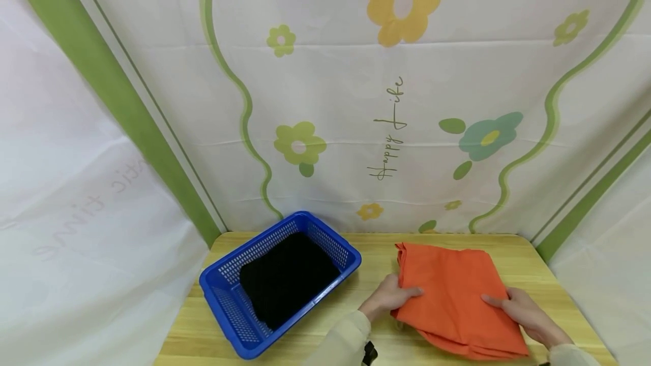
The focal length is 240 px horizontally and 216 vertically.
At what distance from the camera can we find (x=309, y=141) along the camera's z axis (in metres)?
0.536

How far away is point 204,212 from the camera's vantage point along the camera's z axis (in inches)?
28.84

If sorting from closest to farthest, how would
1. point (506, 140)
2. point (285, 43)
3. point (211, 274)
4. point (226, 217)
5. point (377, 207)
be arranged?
point (285, 43)
point (506, 140)
point (211, 274)
point (377, 207)
point (226, 217)

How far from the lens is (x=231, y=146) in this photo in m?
0.576

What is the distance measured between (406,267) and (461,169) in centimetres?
29.0

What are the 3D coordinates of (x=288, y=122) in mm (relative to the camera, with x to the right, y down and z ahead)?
(-80, -145, 509)

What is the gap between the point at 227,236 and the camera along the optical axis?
2.794 feet

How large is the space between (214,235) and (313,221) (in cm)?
35.4

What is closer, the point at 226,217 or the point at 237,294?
the point at 237,294

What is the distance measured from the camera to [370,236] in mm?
772

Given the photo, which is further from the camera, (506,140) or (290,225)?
(290,225)

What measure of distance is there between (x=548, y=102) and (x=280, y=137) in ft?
1.777

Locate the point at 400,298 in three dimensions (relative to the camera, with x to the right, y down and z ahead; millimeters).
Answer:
(151, 256, 475)

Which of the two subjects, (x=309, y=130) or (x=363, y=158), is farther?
(x=363, y=158)

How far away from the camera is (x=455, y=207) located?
0.688m

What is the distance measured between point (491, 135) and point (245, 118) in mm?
526

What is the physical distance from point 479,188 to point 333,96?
1.525 ft

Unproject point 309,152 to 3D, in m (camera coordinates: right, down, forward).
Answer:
(-0.040, -0.081, 0.555)

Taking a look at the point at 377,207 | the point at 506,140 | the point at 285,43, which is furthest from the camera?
the point at 377,207

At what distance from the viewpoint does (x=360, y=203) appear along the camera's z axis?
692mm

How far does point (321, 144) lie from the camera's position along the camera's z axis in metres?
0.545

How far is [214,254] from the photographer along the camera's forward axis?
0.796m

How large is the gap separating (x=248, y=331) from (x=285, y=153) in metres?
0.465
